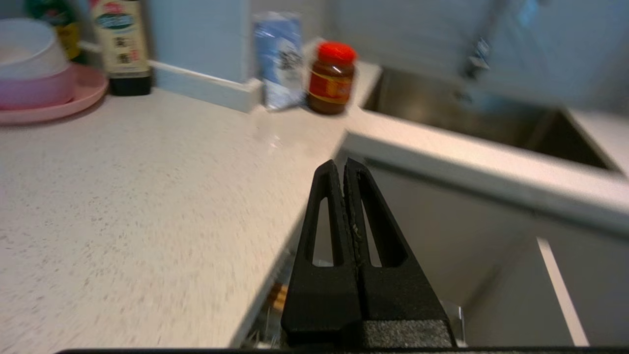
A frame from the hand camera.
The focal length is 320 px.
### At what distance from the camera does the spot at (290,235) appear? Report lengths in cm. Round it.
Estimated at 34 centimeters.

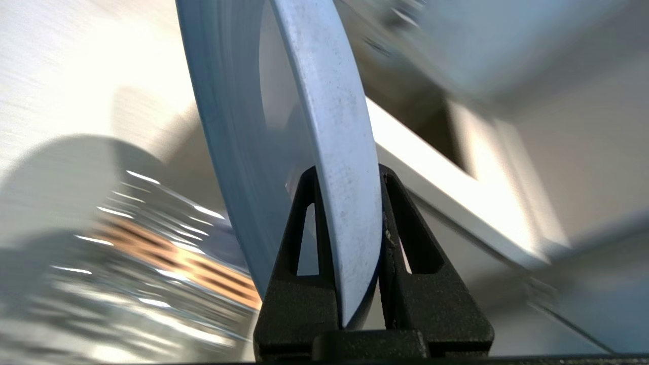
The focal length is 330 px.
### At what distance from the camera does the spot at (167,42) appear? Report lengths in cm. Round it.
Estimated at 38 centimeters.

